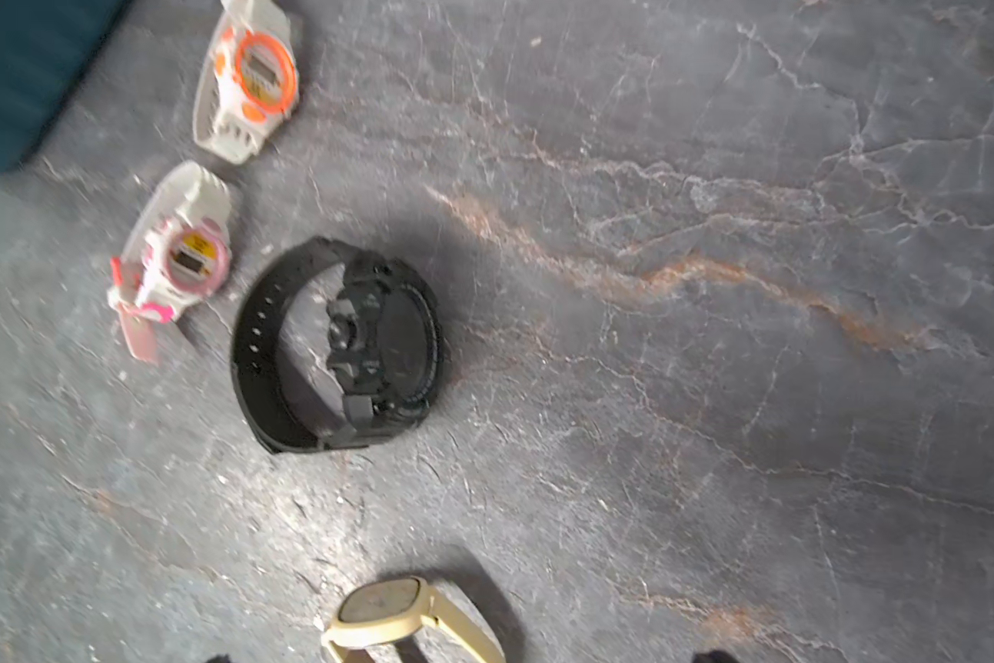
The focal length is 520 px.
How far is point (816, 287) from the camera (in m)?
0.173
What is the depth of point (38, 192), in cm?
26.1
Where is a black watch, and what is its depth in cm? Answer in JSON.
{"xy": [383, 308], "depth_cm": 16.2}
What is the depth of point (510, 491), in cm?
19.5
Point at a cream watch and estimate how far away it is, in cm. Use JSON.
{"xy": [383, 612], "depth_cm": 17.5}
